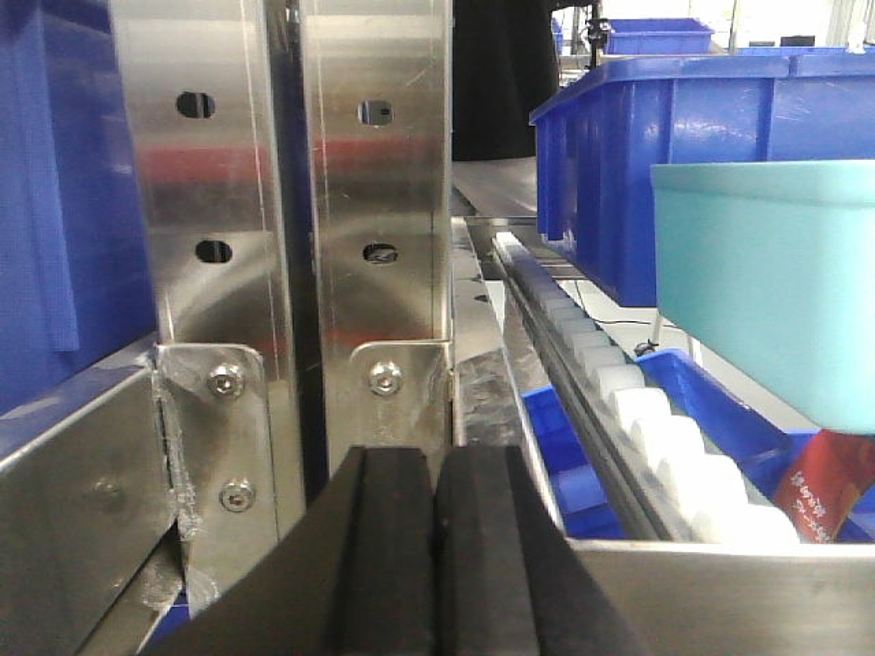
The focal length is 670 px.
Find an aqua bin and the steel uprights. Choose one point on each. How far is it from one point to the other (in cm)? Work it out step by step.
Aqua bin: at (766, 280), depth ≈ 30.6 cm
Steel uprights: at (376, 204), depth ≈ 24.0 cm
Offset across the image ≈ 17.3 cm
Depth offset = 30.6 - 24.0 = 6.6 cm
Straight-line distance = √(offset across the image² + depth offset²) = √(17.3² + 6.6²) = 18.5 cm
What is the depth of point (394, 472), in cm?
10.5
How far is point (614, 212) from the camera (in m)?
0.493
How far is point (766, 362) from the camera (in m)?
0.311
